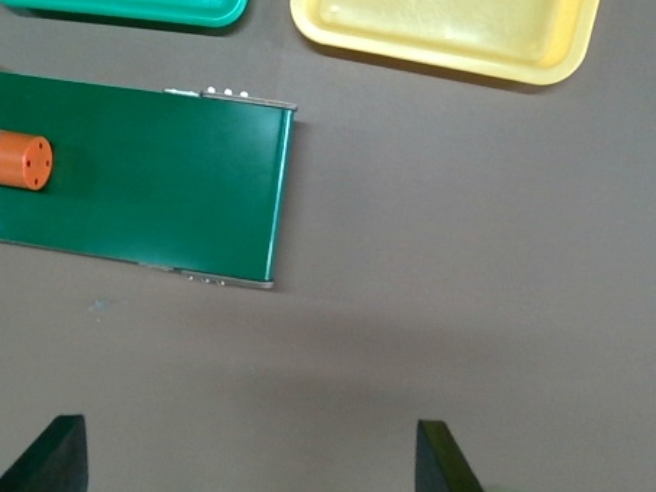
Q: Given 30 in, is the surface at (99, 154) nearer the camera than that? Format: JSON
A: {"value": true}
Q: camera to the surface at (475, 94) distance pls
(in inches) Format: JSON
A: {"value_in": 20.8}
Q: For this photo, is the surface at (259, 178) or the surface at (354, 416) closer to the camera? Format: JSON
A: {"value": "surface at (259, 178)"}
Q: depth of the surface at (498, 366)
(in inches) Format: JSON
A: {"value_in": 22.3}
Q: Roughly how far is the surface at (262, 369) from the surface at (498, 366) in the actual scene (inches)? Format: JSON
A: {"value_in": 9.2}
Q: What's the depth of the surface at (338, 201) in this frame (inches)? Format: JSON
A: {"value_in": 21.5}
